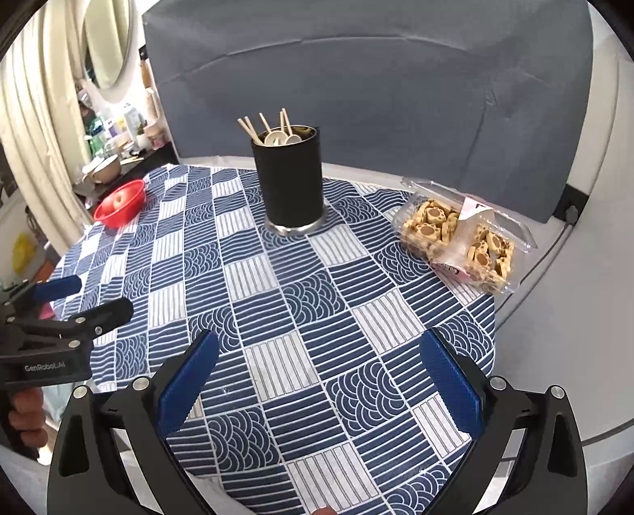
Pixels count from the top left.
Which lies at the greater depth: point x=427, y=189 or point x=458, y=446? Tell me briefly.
point x=427, y=189
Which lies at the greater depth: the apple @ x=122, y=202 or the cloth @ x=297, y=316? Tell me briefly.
the apple
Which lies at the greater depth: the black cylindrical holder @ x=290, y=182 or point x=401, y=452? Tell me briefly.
the black cylindrical holder @ x=290, y=182
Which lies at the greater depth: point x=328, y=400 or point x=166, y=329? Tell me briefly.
point x=166, y=329
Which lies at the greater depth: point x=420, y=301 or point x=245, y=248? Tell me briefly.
point x=245, y=248
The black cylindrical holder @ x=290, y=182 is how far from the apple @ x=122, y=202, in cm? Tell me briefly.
Straight line: 47.4cm.
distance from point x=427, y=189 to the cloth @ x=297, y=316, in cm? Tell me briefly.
23.8cm
